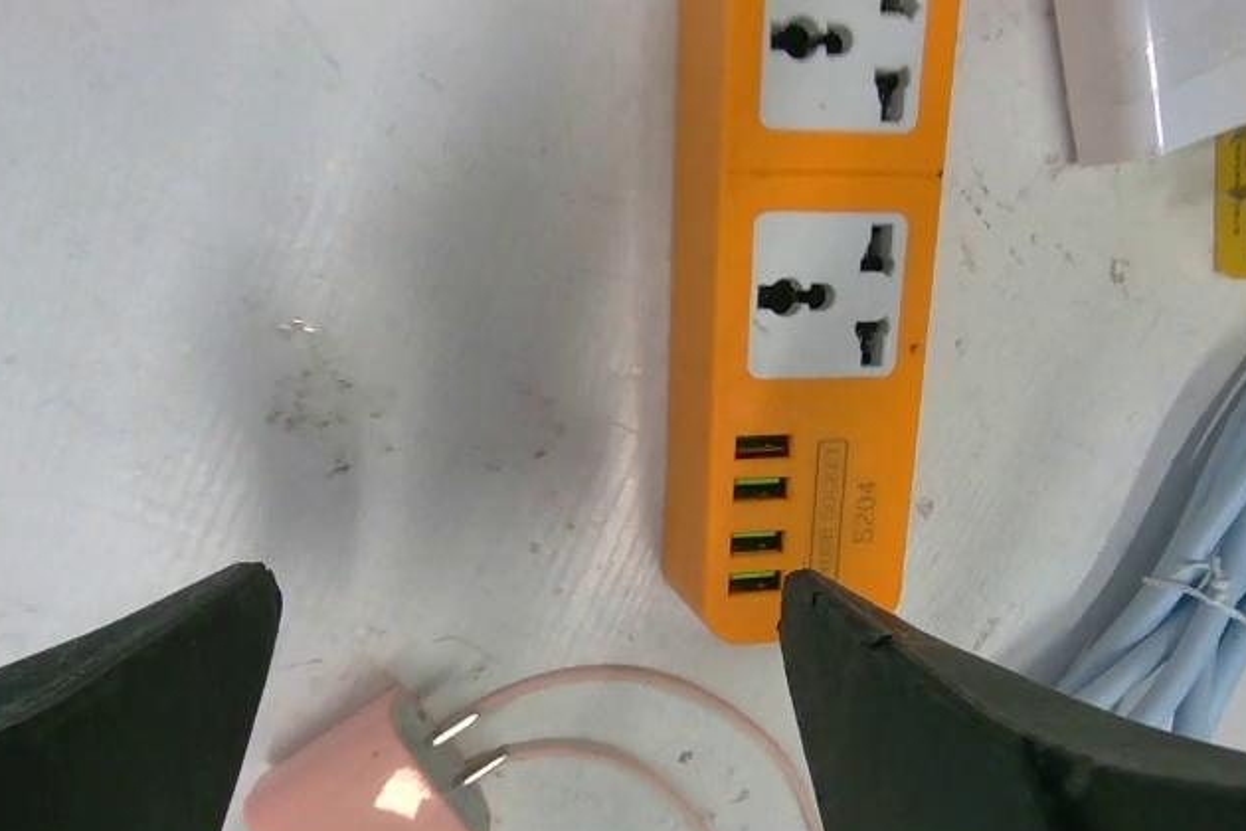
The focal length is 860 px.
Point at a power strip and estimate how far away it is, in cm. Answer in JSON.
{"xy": [813, 80], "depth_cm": 16.6}
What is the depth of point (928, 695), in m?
0.09
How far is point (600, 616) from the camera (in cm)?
22.3
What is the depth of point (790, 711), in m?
0.24
